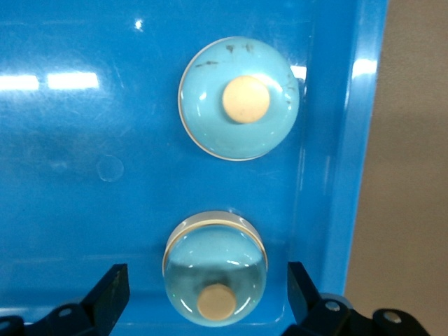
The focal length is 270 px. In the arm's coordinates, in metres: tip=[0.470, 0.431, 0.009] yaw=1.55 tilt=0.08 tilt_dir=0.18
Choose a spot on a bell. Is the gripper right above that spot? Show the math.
Bell: pixel (240, 98)
Going straight down, the gripper lands at: (207, 267)
Error right in the picture ≈ 0.017 m
Error up in the picture ≈ 0.096 m
Picture right, in the arm's axes = (cos(yaw), sin(yaw)) = (cos(1.55), sin(1.55)) = (0.021, 1.000)
Picture up, in the arm's axes = (-sin(yaw), cos(yaw)) = (-1.000, 0.021)
Move = error right × picture right + error up × picture up = 0.017 × (0.021, 1.000) + 0.096 × (-1.000, 0.021) = (-0.096, 0.019) m
New position = tip + move = (0.470, 0.431) + (-0.096, 0.019) = (0.374, 0.450) m
Distance to move = √((-0.096)² + 0.019²) = 0.098 m
Lined up (within 0.02 m)? 0.098 ≥ 0.02, so no
